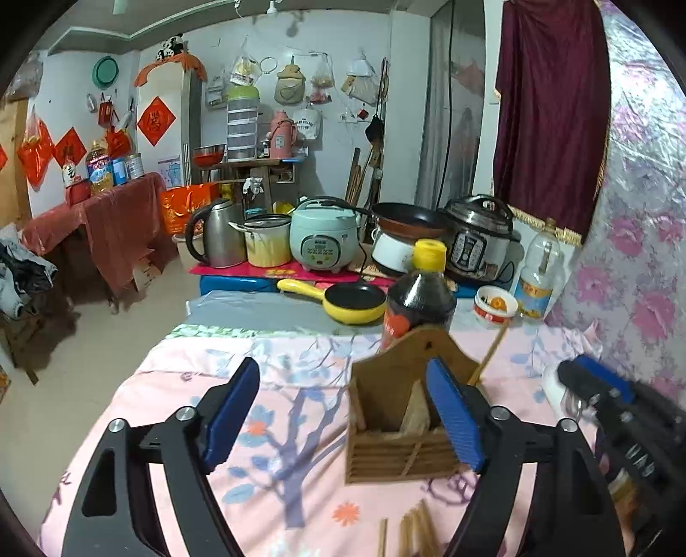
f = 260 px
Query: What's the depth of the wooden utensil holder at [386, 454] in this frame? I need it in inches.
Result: Its depth is about 9.1 inches.
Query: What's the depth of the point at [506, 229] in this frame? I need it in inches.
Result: Its depth is about 28.7 inches.
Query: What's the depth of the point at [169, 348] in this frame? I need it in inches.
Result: Its depth is about 17.5 inches.
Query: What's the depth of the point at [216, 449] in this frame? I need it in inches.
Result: Its depth is about 2.6 inches.
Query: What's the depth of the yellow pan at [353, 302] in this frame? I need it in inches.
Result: Its depth is about 24.1 inches.
